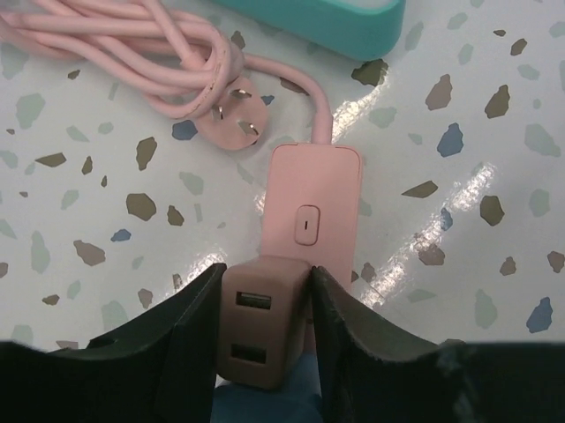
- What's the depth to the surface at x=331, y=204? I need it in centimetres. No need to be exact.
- 16 cm.
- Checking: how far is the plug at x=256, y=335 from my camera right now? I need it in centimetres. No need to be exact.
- 12 cm.
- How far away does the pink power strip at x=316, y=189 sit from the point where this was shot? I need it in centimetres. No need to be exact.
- 16 cm.
